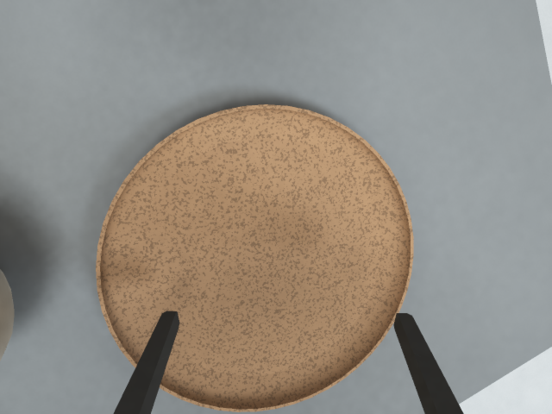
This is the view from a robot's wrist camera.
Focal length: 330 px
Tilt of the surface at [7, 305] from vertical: 13 deg
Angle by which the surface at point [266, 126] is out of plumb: 69 deg
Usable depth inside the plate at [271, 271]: 0.8 cm
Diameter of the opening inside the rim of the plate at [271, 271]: 13.3 cm
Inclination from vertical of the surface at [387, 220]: 69 deg
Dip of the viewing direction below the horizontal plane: 74 deg
